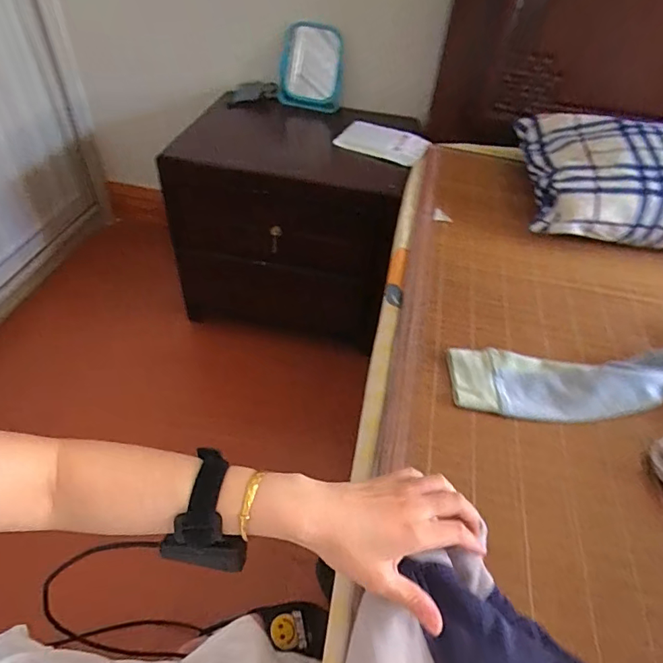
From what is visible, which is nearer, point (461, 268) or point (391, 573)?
point (391, 573)

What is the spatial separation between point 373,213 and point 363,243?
0.086m

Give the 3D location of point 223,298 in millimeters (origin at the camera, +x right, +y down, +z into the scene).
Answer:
(-293, -90, 1248)

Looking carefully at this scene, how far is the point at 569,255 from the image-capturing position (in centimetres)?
77.6

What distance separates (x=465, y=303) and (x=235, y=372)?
0.813 meters

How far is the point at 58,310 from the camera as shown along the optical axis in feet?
3.948

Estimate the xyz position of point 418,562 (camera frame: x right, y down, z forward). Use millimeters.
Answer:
(71, 190, 378)

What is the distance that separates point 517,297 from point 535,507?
33.6 centimetres

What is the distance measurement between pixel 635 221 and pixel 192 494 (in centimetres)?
78.0

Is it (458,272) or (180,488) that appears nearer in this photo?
(180,488)

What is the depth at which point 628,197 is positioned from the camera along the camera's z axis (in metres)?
0.736

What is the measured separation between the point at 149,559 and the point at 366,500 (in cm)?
67.9

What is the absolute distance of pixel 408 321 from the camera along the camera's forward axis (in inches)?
25.60

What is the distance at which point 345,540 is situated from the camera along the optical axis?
352 millimetres

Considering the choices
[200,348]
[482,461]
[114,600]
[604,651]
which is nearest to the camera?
[604,651]

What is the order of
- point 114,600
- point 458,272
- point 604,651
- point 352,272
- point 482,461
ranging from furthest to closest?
point 352,272, point 114,600, point 458,272, point 482,461, point 604,651

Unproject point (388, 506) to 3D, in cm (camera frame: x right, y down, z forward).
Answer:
(4.6, 14.0, 36.9)

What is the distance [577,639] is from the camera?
39.6 cm

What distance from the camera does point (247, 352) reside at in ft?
4.292

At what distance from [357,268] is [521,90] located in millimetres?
517

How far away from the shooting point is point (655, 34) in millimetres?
934

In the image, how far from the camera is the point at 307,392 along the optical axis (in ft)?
4.283

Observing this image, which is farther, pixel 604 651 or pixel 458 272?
pixel 458 272
